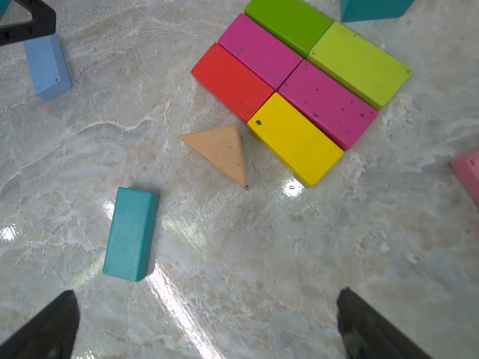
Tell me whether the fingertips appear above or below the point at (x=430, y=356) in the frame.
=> Above
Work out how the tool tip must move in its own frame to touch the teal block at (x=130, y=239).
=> Left: 6.2 cm / down: 5.2 cm / forward: 8.6 cm
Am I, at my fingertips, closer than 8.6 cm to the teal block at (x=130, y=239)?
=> No
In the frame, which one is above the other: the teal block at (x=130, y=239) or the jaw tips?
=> The teal block at (x=130, y=239)
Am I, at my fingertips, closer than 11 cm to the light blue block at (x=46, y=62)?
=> No
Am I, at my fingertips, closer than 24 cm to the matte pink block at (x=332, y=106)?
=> Yes
